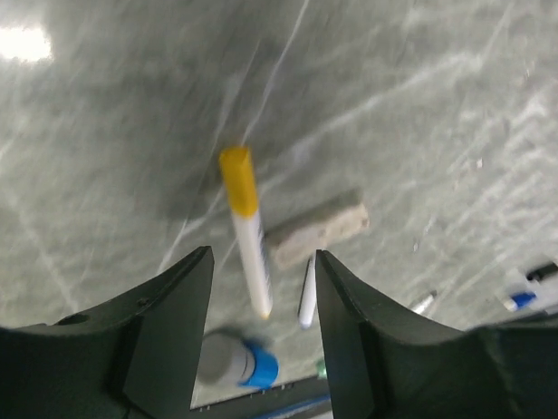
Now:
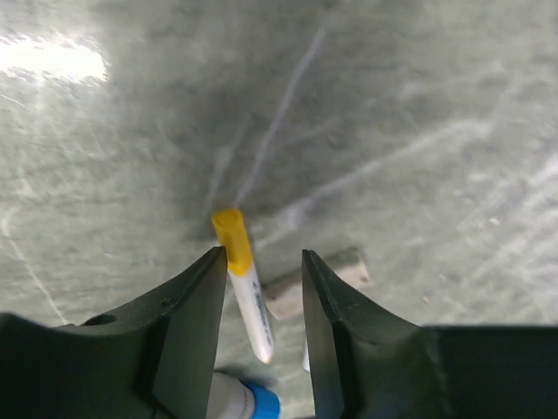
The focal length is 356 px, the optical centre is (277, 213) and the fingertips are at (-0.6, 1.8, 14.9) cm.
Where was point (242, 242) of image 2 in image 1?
[248, 183]
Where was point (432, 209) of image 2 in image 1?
[426, 150]
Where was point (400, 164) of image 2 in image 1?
[400, 100]
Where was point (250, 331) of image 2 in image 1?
[251, 283]
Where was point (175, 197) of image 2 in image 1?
[181, 133]
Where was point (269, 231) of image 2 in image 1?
[274, 172]
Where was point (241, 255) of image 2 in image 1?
[247, 197]
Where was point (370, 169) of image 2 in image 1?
[372, 104]
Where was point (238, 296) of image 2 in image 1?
[242, 243]
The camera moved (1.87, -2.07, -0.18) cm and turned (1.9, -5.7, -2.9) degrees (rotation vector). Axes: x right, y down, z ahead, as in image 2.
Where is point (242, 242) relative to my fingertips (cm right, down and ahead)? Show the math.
Match in image 1: (248, 183)
Lens distortion: small
Corrected for the turn = (248, 183) rotated by (-1.9, 5.7, 2.9) degrees = (285, 194)
Shift in y = 194 − 242 = -48 px
Pixels from centre = 194 − 213 = -19 px
Depth = (focal length × move down − pixels from centre × move ahead) ÷ shift = (356 × (-2.07) − (-19) × (-0.18)) ÷ (-48) = (-736.92 − 3.42) ÷ (-48) = -740.34 ÷ (-48) = 15.4 cm
Right of the camera = (x − centre x) × depth ÷ focal length = (242 − 277) × 15.4 ÷ 356 = -1.5 cm
Down from the camera = (y − centre y) × depth ÷ focal length = (242 − 213) × 15.4 ÷ 356 = 1.3 cm
Offset = (right, down, depth) − fingertips = (-1.5, 1.3, 15.4) − (-0.6, 1.8, 14.9) = (-0.9, -0.5, 0.5) cm
Between the fingers? maybe
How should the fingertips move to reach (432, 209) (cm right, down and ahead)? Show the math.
Match in image 1: (426, 150)
Lens distortion: small
Corrected for the turn = (426, 150) rotated by (-1.9, 5.7, 2.9) degrees = (472, 168)
Shift in y = 168 − 209 = -41 px
Pixels from centre = 168 − 213 = -45 px
Depth = (focal length × move down − pixels from centre × move ahead) ÷ shift = (356 × (-2.07) − (-45) × (-0.18)) ÷ (-41) = (-736.92 − 8.1) ÷ (-41) = -745.02 ÷ (-41) = 18.2 cm
Right of the camera = (x − centre x) × depth ÷ focal length = (432 − 277) × 18.2 ÷ 356 = 7.9 cm
Down from the camera = (y − centre y) × depth ÷ focal length = (209 − 213) × 18.2 ÷ 356 = -0.2 cm
Offset = (right, down, depth) − fingertips = (7.9, -0.2, 18.2) − (-0.6, 1.8, 14.9) = (8.5, -2.0, 3.3) cm
Between the fingers? no
